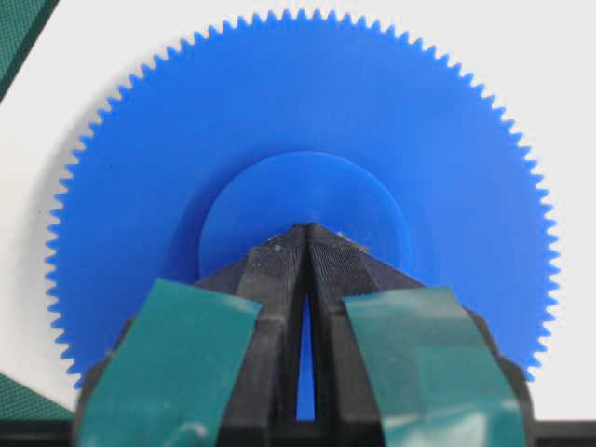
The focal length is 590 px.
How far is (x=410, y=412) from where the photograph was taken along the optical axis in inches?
2.52

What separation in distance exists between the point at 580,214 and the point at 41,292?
147 millimetres

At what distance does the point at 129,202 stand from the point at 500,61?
0.353ft

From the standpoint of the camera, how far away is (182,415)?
0.063 meters

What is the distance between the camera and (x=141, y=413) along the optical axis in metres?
0.064

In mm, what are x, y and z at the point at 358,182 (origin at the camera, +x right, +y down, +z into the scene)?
(19, -10, 159)

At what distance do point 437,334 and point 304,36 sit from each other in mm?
106

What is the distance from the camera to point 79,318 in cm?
16.1

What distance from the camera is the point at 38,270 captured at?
15.8 centimetres

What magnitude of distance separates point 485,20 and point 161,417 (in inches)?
5.55

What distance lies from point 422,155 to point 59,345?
11.0 cm

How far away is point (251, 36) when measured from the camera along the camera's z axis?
160mm

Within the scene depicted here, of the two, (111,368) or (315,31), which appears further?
(315,31)

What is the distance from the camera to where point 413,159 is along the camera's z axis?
16.2 centimetres

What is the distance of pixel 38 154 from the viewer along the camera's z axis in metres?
0.159

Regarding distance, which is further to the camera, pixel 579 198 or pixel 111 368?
pixel 579 198

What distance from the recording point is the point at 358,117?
16.1 centimetres

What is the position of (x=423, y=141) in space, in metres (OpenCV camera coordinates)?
(0.037, -0.021, 0.162)

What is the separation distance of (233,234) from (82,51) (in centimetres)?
6.4

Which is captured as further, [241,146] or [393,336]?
[241,146]

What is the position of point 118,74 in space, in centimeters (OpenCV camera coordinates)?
(-4.5, -3.9, 15.9)
